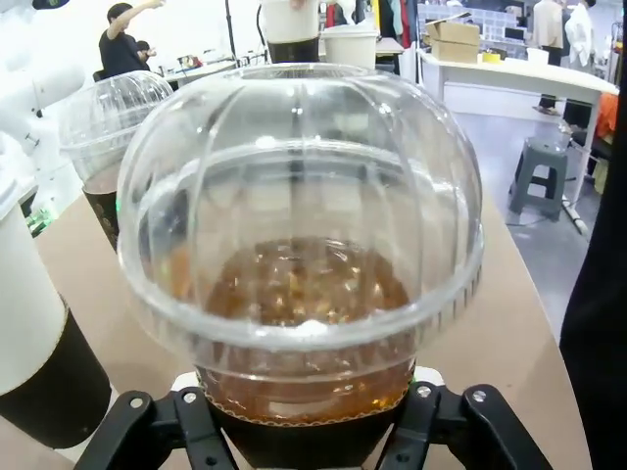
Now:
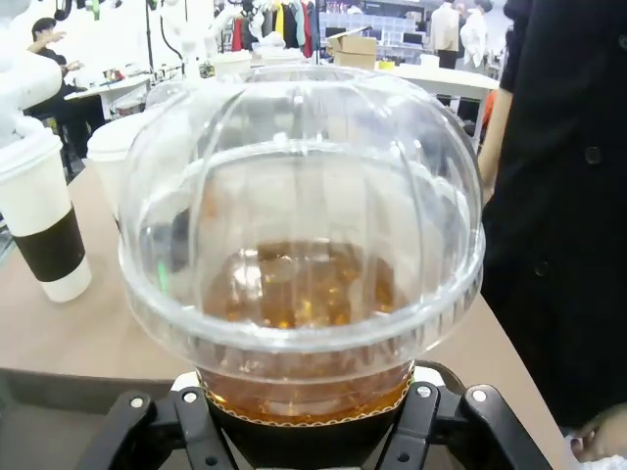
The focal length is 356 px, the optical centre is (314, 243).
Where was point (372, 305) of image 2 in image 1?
moved
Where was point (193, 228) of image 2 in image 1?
moved
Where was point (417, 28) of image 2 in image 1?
[518, 24]
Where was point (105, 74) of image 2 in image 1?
[180, 61]
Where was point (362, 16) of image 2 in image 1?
[462, 8]
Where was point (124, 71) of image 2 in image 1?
[203, 58]
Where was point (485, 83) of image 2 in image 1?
[595, 84]
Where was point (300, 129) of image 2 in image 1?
moved
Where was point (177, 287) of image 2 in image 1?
moved
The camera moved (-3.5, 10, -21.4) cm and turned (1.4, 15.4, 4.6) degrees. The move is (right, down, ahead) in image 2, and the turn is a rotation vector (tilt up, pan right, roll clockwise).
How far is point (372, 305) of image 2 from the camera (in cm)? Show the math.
Match in image 1: it moved, so can't triangulate
Depth ≈ 7.4 cm
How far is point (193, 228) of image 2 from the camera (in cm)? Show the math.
Match in image 1: it moved, so can't triangulate
Depth ≈ 7.4 cm
